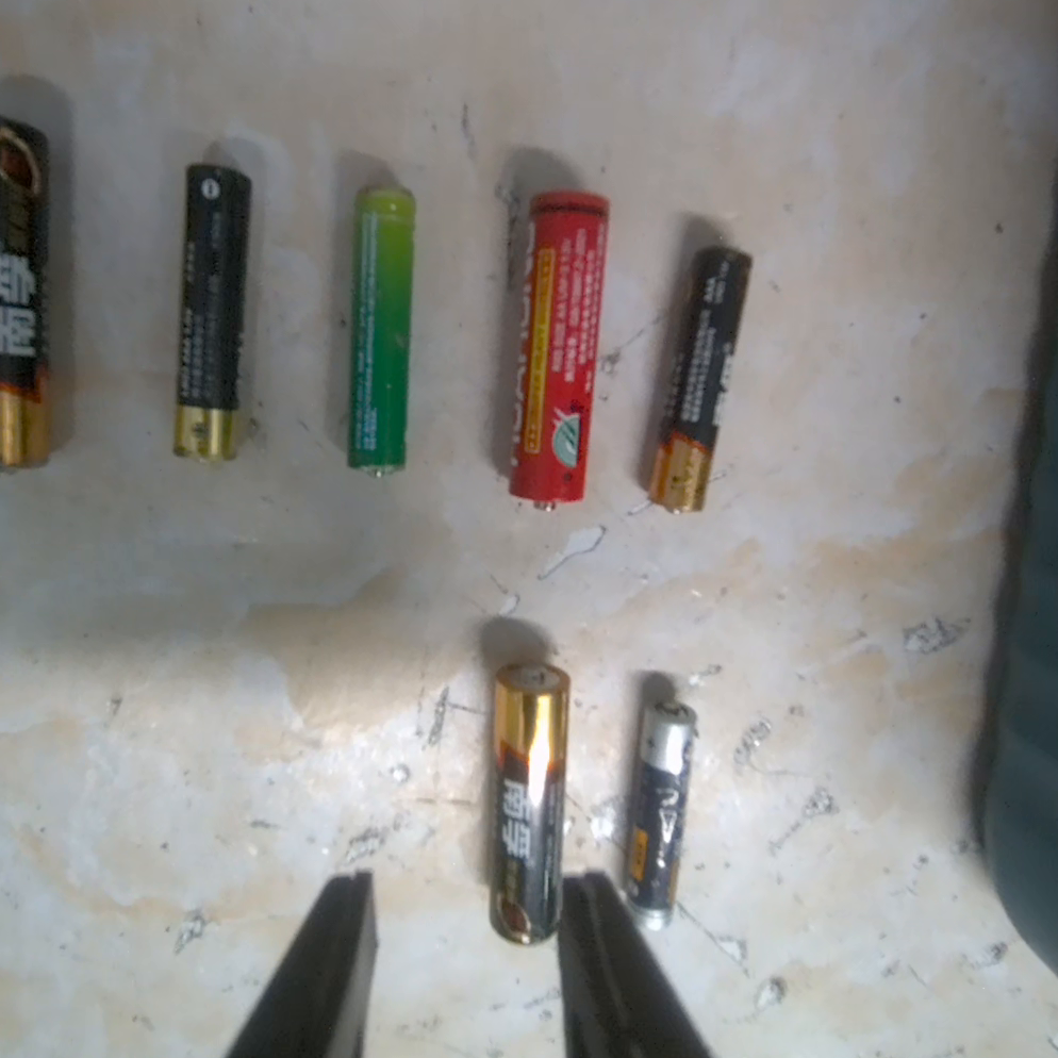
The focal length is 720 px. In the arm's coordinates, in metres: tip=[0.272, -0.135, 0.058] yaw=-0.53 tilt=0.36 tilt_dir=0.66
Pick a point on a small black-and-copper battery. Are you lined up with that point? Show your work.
Small black-and-copper battery: at (528, 684)
Where the gripper would land: (453, 744)
Gap right in the image ≈ 0.013 m
Gap up in the image ≈ 0.013 m
Image right, in the arm's axes = (cos(yaw), sin(yaw)) = (cos(-0.53), sin(-0.53)) = (0.863, -0.506)
Image up, in the arm's axes = (-sin(yaw), cos(yaw)) = (0.506, 0.863)
Move = gap right * image right + gap up * image up = 0.013 * (0.863, -0.506) + 0.013 * (0.506, 0.863) = (0.018, 0.005) m
Goal = tip + move = (0.272, -0.135) + (0.018, 0.005) = (0.290, -0.130) m
Length of the move = sqrt(0.018^2 + 0.005^2) = 0.019 m
Lined up (within 0.02 m)? 0.019 < 0.02, so yes
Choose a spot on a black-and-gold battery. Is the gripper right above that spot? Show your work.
Black-and-gold battery: at (720, 268)
Where the gripper would land: (453, 744)
Gap right in the image ≈ 0.045 m
Gap up in the image ≈ 0.083 m
Image right, in the arm's axes = (cos(yaw), sin(yaw)) = (cos(-0.53), sin(-0.53)) = (0.863, -0.506)
Image up, in the arm's axes = (-sin(yaw), cos(yaw)) = (0.506, 0.863)
Move = gap right * image right + gap up * image up = 0.045 * (0.863, -0.506) + 0.083 * (0.506, 0.863) = (0.081, 0.049) m
Goal = tip + move = (0.272, -0.135) + (0.081, 0.049) = (0.353, -0.086) m
Length of the move = sqrt(0.081^2 + 0.049^2) = 0.095 m
Lined up (within 0.02 m)? 0.095 >= 0.02, so no
